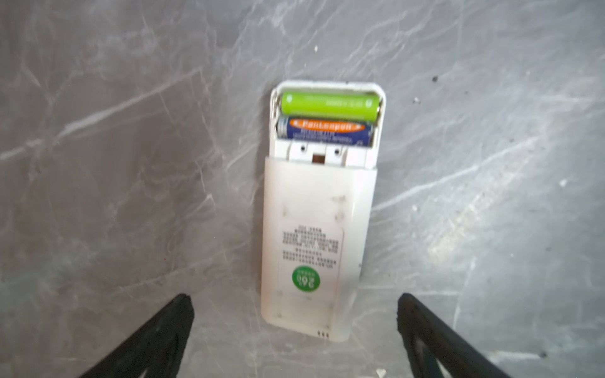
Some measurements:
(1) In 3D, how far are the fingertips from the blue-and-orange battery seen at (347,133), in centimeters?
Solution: Approx. 7.7 cm
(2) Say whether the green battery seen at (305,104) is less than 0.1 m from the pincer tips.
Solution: Yep
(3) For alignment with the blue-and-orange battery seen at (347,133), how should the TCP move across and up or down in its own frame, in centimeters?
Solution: Right by 2.5 cm and up by 6.4 cm
